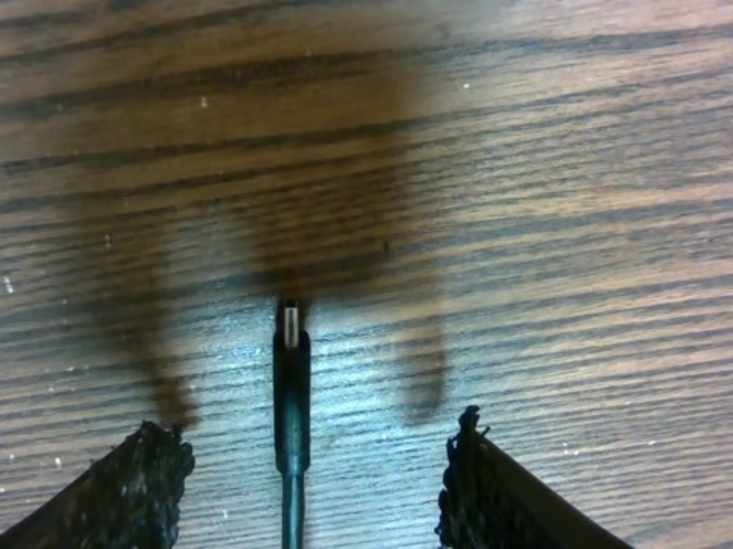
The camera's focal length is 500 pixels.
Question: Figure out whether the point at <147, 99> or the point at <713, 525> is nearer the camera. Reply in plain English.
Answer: That's the point at <147, 99>.

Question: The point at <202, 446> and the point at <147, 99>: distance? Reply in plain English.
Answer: It's about 7.2 cm.

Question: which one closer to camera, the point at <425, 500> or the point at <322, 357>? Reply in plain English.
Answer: Pretty sure it's the point at <322, 357>.

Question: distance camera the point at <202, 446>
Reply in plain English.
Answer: About 10.5 cm.

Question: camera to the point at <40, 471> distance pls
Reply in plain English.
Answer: Maybe 10.2 cm.

